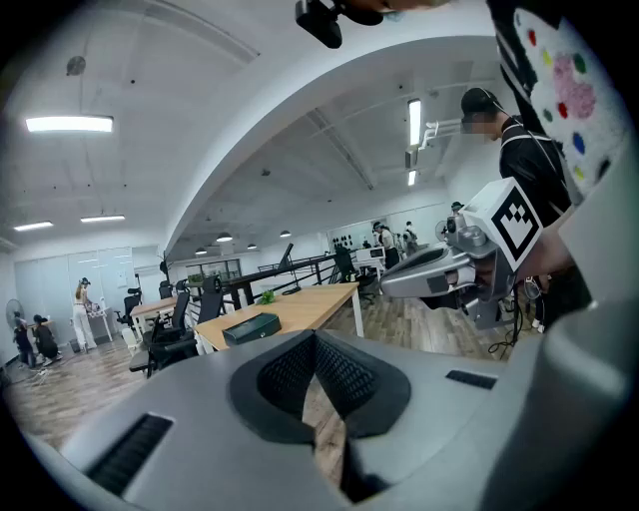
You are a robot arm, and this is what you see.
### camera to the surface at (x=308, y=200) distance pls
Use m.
It's about 6.035 m away.

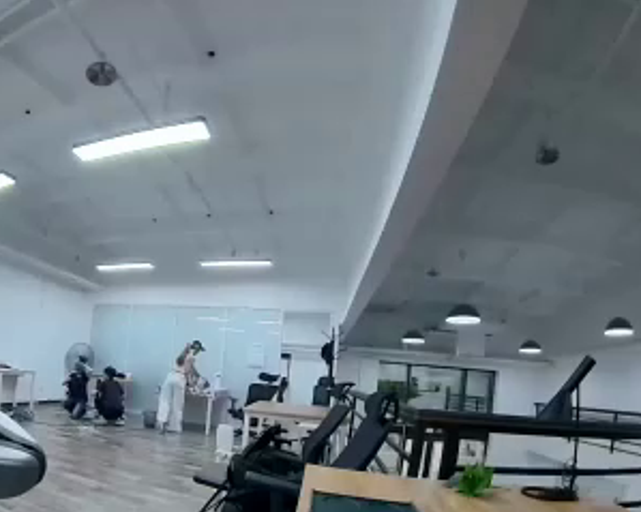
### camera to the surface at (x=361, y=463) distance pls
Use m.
It's about 1.236 m away.

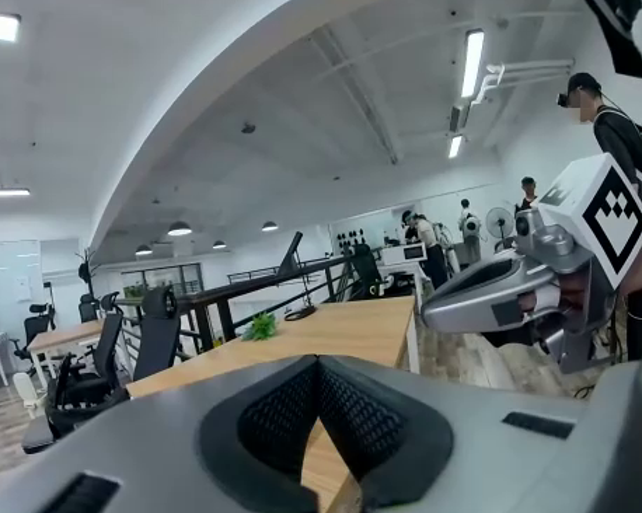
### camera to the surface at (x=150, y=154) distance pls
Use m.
It's about 1.370 m away.

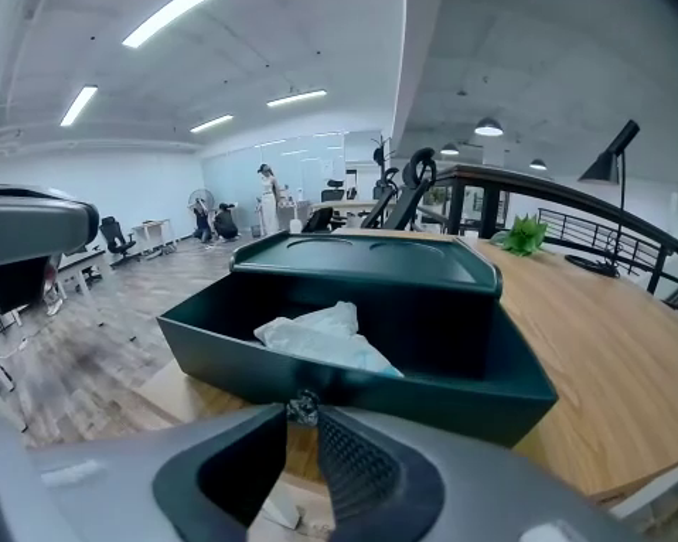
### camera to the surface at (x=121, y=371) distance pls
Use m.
It's about 0.887 m away.

